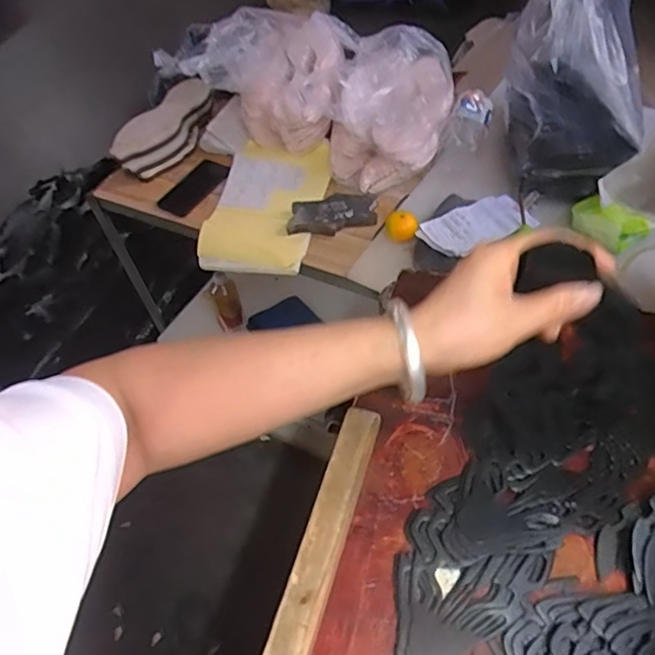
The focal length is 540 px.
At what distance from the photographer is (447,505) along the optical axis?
471 mm

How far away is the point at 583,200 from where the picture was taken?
3.059 ft

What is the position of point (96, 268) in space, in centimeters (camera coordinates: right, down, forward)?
(-63.6, -16.1, 146.3)

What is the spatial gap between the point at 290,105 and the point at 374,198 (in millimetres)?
256

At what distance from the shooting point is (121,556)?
1252 millimetres

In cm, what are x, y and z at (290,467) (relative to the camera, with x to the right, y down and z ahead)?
(-9.5, 35.3, 134.1)

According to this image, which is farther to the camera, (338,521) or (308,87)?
(308,87)

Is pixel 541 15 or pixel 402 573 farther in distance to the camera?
pixel 541 15

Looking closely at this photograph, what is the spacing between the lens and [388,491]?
0.491 m

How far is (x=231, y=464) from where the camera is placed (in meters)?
1.348

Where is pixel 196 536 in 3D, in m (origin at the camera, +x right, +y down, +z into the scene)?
(-0.324, 0.515, 1.293)

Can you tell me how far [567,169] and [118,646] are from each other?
1335 millimetres

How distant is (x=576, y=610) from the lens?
41.6 cm

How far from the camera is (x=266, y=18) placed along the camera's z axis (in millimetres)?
1176

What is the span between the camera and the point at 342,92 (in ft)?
3.411

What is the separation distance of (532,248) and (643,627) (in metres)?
0.301

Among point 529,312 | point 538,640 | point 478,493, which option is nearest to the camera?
point 529,312

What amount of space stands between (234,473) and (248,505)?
88mm

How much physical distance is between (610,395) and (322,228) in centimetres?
59.9

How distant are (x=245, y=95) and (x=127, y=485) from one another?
36.52 inches

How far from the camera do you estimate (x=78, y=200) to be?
156.3cm

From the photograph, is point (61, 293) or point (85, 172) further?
point (85, 172)

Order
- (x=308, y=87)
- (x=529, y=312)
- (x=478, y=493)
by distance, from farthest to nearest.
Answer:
(x=308, y=87) > (x=478, y=493) > (x=529, y=312)
